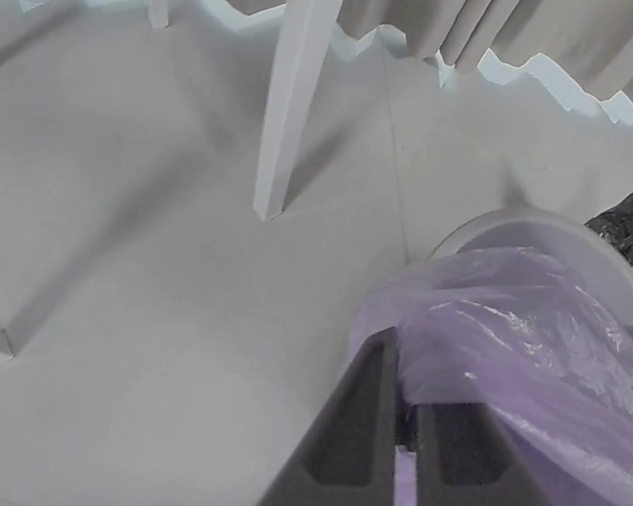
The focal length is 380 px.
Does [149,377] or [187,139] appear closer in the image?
[149,377]

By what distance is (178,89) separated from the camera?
0.500 metres

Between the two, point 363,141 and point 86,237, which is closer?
point 86,237

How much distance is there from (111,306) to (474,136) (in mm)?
577

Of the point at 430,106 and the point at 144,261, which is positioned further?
the point at 430,106

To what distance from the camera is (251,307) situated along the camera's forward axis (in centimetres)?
42.5

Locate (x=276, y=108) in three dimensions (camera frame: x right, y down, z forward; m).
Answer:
(-0.034, -0.112, 0.286)

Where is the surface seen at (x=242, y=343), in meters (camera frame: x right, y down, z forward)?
(-0.077, 0.095, 0.411)

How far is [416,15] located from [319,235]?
1.356 ft

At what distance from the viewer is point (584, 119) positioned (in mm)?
681

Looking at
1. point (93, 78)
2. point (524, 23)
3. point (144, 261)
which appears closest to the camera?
point (144, 261)

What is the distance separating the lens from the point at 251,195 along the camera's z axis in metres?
0.470

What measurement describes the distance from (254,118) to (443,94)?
34.3 cm

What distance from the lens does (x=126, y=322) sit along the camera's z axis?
0.393 m

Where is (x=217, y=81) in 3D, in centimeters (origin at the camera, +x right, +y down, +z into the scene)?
(-15.3, -24.1, 51.8)

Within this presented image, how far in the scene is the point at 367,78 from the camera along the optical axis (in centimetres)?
58.3

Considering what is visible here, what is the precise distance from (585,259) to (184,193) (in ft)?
1.389

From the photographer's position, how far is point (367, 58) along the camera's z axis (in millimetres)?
603

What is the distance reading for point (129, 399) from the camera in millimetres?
370

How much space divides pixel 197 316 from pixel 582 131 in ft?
2.628

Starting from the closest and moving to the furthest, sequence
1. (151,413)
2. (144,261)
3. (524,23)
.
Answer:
(151,413), (144,261), (524,23)

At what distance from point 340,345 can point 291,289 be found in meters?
0.082

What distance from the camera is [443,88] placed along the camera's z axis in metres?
0.616
